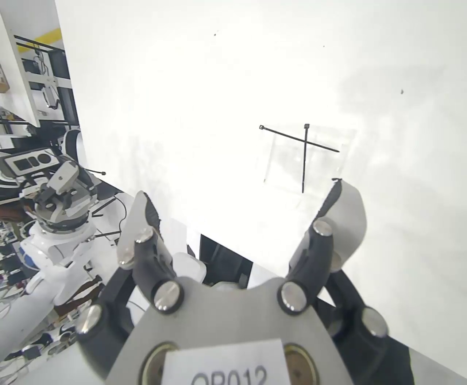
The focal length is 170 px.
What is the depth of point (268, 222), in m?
0.271
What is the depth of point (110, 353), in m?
0.053
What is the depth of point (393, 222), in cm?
18.9
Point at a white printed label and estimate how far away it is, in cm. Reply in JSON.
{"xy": [258, 362], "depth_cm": 4.3}
